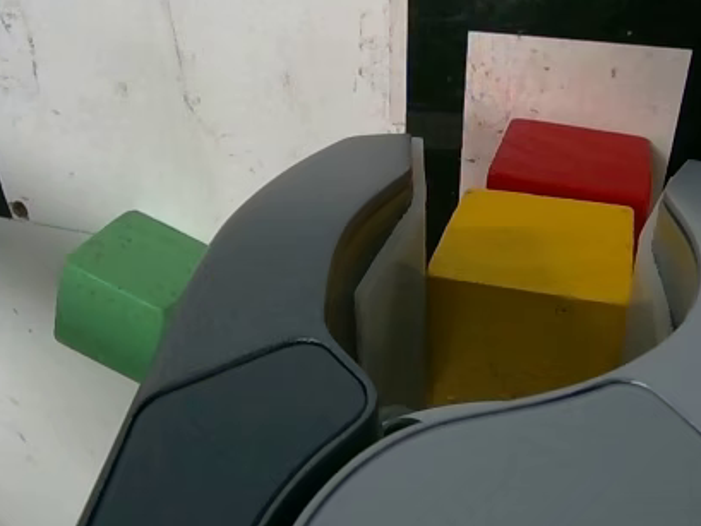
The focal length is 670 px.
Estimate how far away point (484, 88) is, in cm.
19.7
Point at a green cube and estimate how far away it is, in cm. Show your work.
Pixel: (122, 281)
Edge pixels: (87, 356), (152, 220)
Size in pixels = √((152 - 87)² + (356 - 220)²) = 151 px
Physical size ≈ 5.4 cm
Depth = focal length × physical size / size in pixels = 670 × 5.4 / 151 = 24.0 cm
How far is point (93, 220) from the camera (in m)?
0.265
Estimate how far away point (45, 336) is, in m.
0.309
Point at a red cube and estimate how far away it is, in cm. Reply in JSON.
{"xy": [545, 158], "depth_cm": 17.4}
